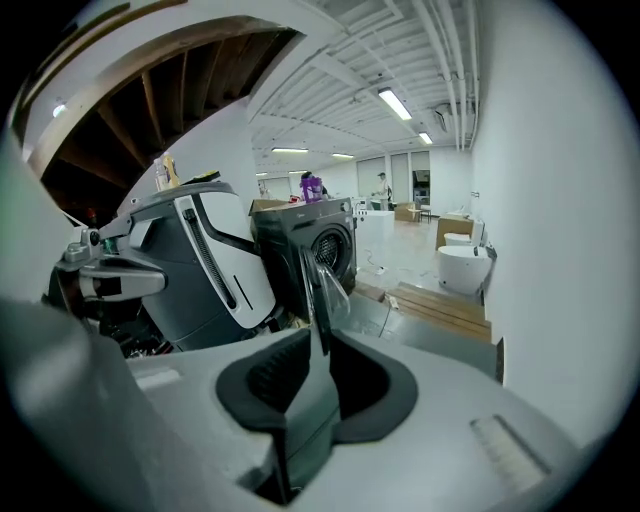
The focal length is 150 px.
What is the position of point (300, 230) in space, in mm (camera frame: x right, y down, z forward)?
(-118, -157, 842)

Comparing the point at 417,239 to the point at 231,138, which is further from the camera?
the point at 417,239

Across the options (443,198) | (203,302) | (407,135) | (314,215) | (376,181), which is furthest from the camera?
(376,181)

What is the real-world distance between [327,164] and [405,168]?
131.59 inches

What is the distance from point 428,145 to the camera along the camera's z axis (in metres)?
3.655

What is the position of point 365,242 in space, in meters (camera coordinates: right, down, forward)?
(1.021, -0.363, 3.402)

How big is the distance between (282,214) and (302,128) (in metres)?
3.709

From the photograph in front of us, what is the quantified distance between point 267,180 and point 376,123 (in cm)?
424.1

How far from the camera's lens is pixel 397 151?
4577mm

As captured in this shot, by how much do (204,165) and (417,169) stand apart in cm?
595.4

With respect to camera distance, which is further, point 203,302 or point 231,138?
point 231,138

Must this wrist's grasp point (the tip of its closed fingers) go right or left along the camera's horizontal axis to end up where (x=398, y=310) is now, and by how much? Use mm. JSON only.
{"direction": "right", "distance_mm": 628}

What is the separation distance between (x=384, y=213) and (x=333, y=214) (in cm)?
291.0

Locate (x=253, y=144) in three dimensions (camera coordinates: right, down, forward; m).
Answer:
(-1.865, -3.136, 3.385)

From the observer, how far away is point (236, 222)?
2.378 feet

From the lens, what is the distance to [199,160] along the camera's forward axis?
1298 millimetres

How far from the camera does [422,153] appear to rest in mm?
3976

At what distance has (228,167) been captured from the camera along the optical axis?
5.211ft

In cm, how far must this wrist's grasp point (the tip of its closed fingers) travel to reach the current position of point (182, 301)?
74.3

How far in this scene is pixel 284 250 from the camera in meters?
0.885

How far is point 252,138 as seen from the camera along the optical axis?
118.40 inches

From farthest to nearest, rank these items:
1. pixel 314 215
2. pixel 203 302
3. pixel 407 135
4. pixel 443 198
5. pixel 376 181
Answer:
pixel 376 181 > pixel 443 198 > pixel 407 135 > pixel 314 215 > pixel 203 302

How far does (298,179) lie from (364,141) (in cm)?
323.5

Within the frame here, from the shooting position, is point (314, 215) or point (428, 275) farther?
point (428, 275)

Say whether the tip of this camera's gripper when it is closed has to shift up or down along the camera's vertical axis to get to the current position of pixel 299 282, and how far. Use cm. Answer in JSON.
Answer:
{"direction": "down", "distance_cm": 9.8}

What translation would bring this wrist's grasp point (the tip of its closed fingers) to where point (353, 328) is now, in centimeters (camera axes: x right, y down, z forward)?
(24.3, 46.2, 93.0)

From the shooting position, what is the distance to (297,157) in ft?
16.608
